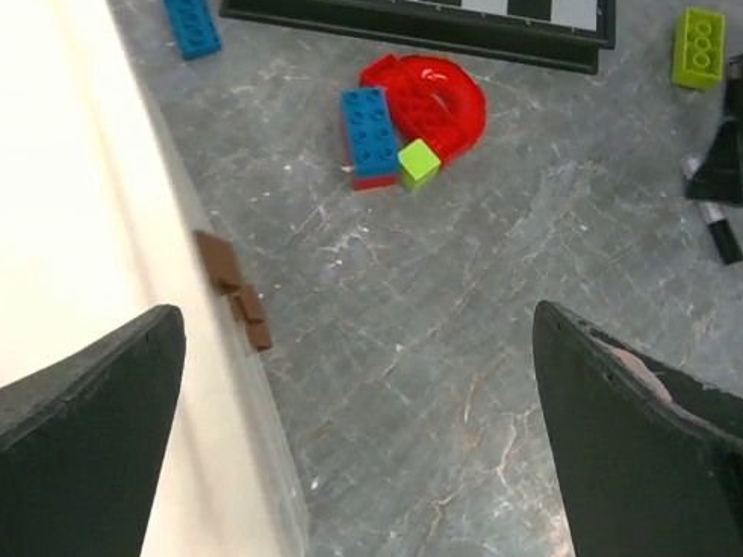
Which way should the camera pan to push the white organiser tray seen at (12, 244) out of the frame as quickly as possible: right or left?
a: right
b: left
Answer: a
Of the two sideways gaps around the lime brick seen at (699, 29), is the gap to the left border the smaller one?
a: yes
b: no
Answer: b
